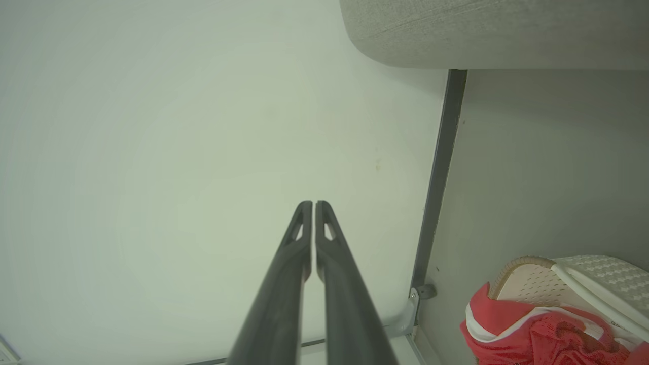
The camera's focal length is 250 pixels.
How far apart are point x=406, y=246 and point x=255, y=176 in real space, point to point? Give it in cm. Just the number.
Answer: 52.2
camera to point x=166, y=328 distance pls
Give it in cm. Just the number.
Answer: 75.1
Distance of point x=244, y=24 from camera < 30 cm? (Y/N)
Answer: N
